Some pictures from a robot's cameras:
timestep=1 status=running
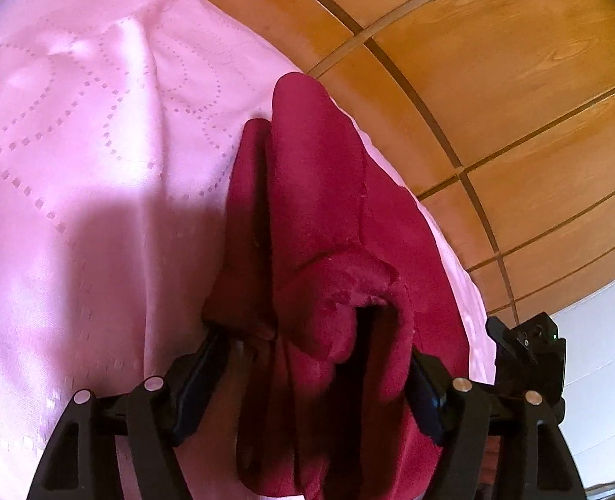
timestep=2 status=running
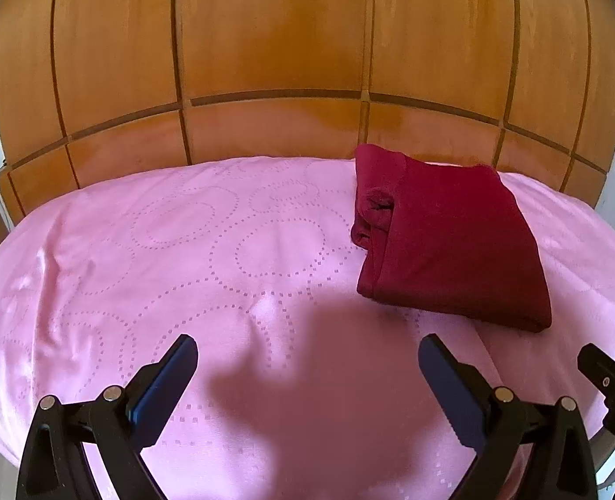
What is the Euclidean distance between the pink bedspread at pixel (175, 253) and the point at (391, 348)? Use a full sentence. The estimated distance from the point at (391, 348) to the pink bedspread at pixel (175, 253) is 23.2 centimetres.
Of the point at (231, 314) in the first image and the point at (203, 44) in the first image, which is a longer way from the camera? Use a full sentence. Comparing the point at (231, 314) in the first image with the point at (203, 44) in the first image, the object at greater depth is the point at (203, 44) in the first image.
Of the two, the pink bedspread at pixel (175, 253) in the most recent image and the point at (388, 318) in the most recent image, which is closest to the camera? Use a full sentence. In the comparison between the pink bedspread at pixel (175, 253) in the most recent image and the point at (388, 318) in the most recent image, the closer to the camera is the point at (388, 318) in the most recent image.
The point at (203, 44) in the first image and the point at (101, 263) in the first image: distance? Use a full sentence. The point at (101, 263) in the first image lies at a distance from the point at (203, 44) in the first image of about 23.4 centimetres.
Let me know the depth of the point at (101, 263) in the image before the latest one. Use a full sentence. The camera is separated from the point at (101, 263) in the image before the latest one by 8.1 centimetres.
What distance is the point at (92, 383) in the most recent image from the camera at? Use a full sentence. The camera depth at the point at (92, 383) in the most recent image is 14.1 centimetres.
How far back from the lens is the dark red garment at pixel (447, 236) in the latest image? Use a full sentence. The range from the camera to the dark red garment at pixel (447, 236) in the latest image is 22.2 centimetres.
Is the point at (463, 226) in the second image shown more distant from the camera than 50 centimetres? No
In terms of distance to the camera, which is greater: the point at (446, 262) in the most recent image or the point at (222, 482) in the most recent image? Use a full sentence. Comparing the point at (446, 262) in the most recent image with the point at (222, 482) in the most recent image, the object at greater depth is the point at (446, 262) in the most recent image.
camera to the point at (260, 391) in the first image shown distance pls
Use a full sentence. The point at (260, 391) in the first image shown is at a depth of 9.6 centimetres.
